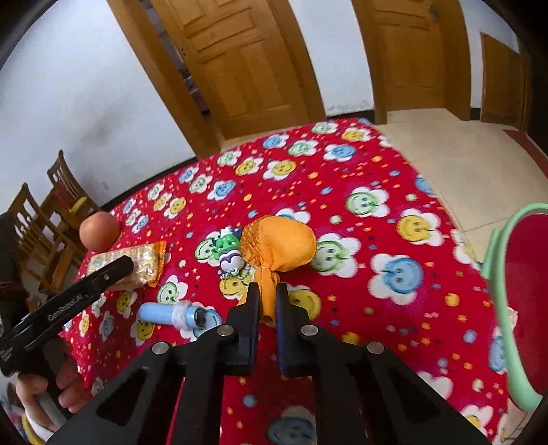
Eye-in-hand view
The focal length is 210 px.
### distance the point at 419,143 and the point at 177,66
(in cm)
192.3

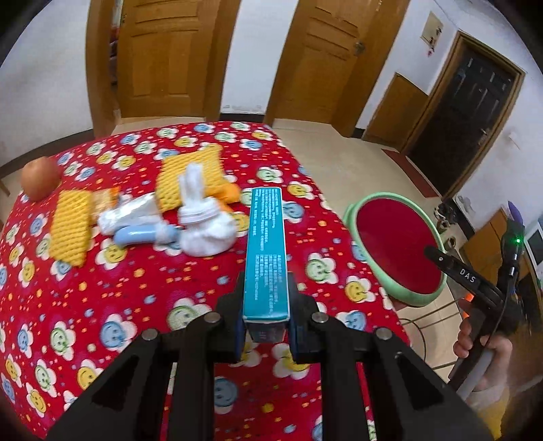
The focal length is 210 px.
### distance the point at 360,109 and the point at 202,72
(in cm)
144.4

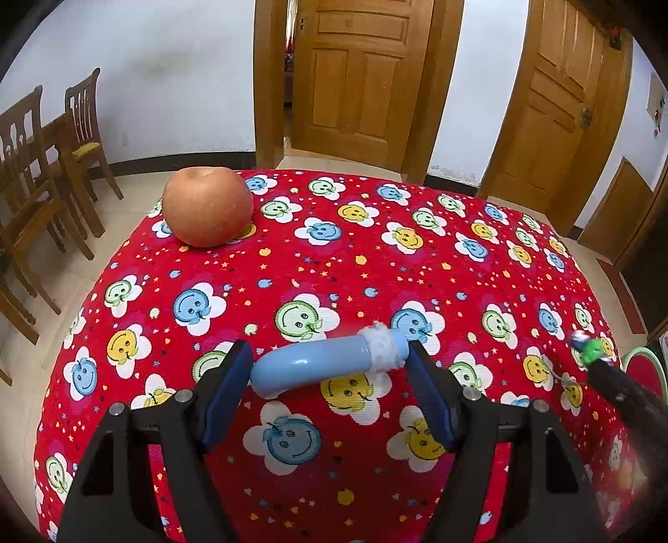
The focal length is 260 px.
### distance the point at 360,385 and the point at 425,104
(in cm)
139.1

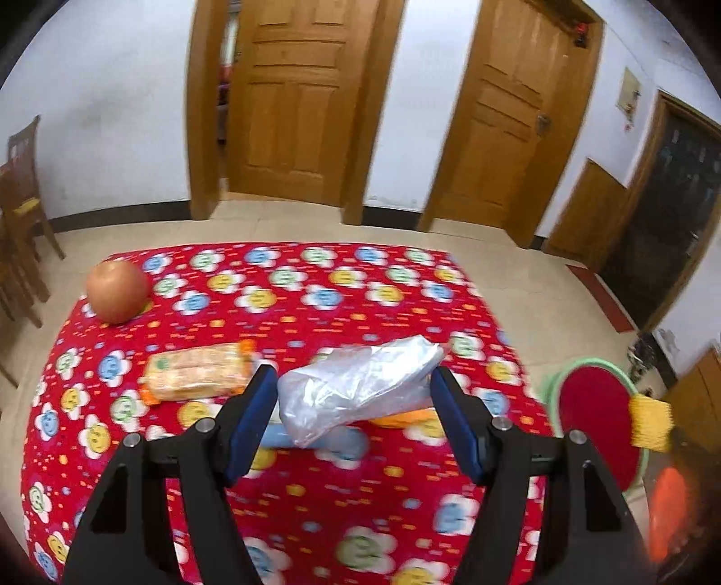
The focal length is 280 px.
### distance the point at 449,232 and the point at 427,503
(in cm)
175.1

